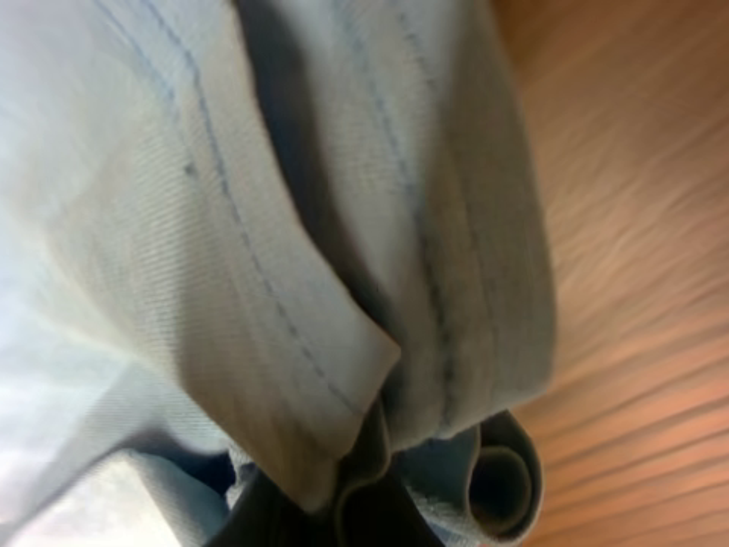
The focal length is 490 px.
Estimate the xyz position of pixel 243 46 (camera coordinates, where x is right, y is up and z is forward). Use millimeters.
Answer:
(-19, 37, 77)

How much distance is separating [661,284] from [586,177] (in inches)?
1.20

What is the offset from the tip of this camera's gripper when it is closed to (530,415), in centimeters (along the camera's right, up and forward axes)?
(5.2, -0.3, 4.0)

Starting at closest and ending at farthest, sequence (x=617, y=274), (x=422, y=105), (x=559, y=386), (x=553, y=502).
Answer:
(x=422, y=105), (x=617, y=274), (x=559, y=386), (x=553, y=502)

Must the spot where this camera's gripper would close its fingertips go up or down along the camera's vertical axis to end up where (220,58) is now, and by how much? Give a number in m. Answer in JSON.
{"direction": "up", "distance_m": 0.070}

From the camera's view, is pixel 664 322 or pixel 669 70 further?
pixel 664 322

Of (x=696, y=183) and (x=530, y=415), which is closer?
(x=696, y=183)

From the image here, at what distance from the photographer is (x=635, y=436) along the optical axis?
0.134m

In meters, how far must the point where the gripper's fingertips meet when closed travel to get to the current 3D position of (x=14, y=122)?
0.091

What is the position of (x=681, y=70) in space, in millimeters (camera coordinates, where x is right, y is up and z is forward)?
(51, 33, 83)

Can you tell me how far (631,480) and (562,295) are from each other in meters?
0.070

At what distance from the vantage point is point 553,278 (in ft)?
0.348

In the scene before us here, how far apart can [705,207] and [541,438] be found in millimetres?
73

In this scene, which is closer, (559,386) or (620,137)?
(620,137)

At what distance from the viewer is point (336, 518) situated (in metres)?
0.062

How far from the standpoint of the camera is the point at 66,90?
8.8cm

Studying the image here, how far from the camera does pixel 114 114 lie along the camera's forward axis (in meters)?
0.088

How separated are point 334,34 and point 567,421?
11.2 cm

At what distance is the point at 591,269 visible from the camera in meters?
0.107

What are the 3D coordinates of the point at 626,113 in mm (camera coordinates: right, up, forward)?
(45, 28, 88)

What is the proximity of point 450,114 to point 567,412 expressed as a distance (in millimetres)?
90

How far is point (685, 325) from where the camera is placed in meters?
0.112

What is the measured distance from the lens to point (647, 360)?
11.9 centimetres

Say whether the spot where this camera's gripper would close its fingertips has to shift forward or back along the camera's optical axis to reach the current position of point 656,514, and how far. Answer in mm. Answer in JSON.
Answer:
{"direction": "forward", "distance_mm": 57}

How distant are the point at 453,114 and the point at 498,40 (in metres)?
0.015

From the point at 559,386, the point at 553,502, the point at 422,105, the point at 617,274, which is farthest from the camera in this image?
the point at 553,502

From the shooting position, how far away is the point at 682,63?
3.25 inches
